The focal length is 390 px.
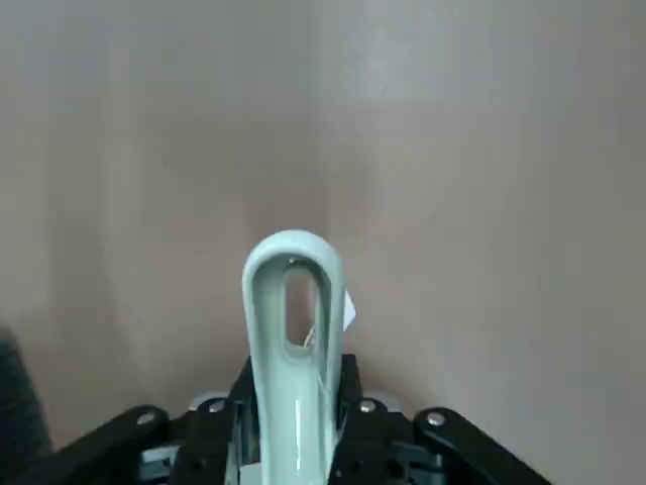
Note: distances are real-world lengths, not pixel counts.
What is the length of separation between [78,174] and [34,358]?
4.97 inches

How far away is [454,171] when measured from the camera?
23.8 centimetres

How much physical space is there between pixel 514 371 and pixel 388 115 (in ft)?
0.588

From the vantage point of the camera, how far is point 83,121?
0.243 meters

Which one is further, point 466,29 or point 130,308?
point 130,308

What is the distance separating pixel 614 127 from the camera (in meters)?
0.233

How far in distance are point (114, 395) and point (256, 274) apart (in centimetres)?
19.5

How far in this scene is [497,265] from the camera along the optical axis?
0.242 meters

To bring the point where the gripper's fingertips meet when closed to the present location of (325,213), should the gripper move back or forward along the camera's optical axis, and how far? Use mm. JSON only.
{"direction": "forward", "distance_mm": 87}

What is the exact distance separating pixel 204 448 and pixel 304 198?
0.576 ft

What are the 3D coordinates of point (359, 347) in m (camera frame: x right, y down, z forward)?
(0.022, 0.063, 0.250)

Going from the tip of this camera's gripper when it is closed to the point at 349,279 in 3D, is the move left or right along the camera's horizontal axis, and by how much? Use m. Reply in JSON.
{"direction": "right", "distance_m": 0.024}

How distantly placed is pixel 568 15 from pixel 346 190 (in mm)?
165

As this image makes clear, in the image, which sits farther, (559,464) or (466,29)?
(559,464)

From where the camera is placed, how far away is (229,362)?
254 millimetres

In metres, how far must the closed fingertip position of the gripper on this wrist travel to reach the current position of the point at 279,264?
0.050

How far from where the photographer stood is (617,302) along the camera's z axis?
0.242m

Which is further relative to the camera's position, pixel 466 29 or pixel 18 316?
pixel 18 316

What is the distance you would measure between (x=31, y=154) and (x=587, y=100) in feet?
1.130

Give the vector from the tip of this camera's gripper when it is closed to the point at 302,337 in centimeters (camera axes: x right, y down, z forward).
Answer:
(-0.6, 0.7, 9.7)

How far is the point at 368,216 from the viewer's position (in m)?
0.242

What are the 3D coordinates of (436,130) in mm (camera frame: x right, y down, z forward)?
(68, -71, 236)

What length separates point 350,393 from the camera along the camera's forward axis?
120 mm

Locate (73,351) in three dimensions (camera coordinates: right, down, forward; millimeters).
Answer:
(-167, 68, 257)

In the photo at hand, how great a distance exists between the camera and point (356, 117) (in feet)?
0.779
